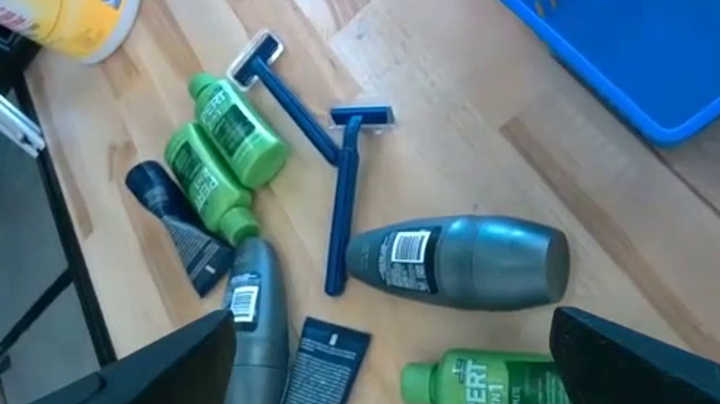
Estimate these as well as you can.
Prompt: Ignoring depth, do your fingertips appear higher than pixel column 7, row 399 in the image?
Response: Yes

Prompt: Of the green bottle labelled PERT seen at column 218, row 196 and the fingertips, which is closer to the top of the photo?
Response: The green bottle labelled PERT seen at column 218, row 196

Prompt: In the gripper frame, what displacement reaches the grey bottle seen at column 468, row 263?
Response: Right: 0.036 m / down: 0.021 m / forward: 0.099 m

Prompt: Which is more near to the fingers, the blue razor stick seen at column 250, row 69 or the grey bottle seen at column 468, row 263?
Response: The grey bottle

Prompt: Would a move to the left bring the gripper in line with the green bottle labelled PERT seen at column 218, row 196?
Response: Yes

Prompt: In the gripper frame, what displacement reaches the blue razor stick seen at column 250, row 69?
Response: Left: 0.088 m / up: 0.061 m / forward: 0.263 m

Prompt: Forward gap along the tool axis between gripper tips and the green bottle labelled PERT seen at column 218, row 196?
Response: Approx. 0.207 m

